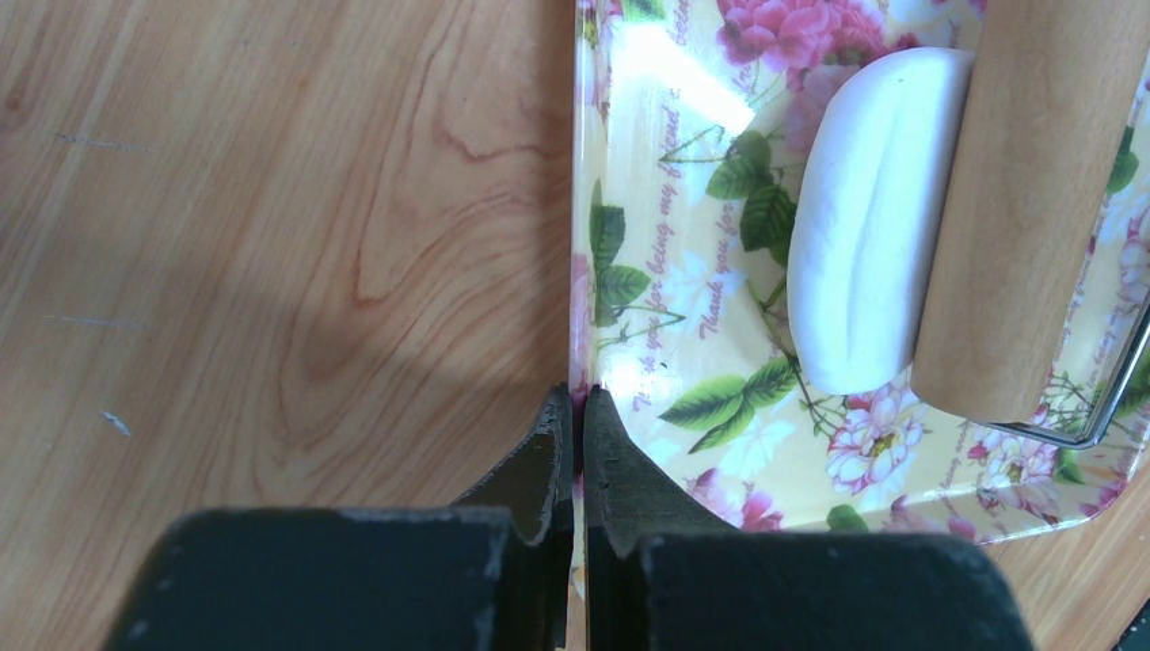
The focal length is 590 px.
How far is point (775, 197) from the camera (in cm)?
14.9
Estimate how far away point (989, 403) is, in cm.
14.8
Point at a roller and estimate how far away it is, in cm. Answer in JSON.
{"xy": [1031, 204], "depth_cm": 13.1}
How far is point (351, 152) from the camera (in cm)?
12.2
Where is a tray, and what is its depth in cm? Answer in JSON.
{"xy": [678, 312], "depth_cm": 15.2}
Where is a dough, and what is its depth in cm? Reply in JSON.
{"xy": [868, 216], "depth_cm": 14.0}
